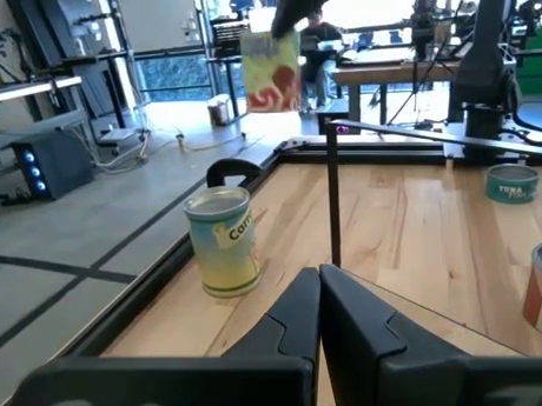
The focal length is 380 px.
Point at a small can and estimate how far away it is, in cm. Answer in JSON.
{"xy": [218, 210], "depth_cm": 37.1}
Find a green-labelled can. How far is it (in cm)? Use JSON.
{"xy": [510, 178], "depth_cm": 51.7}
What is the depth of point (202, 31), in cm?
419.4
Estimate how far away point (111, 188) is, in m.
3.19
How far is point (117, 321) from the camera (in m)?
0.37
